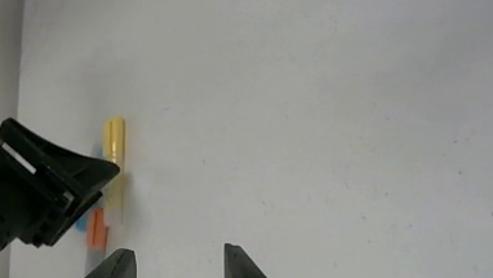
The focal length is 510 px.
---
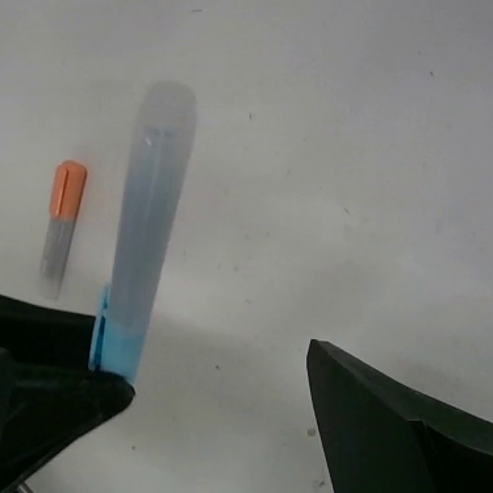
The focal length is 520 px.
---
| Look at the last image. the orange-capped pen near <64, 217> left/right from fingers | 0.084 m to the left |
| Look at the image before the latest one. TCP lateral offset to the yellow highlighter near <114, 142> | 0.082 m to the left |
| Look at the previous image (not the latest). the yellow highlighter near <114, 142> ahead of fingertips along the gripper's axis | 0.307 m |
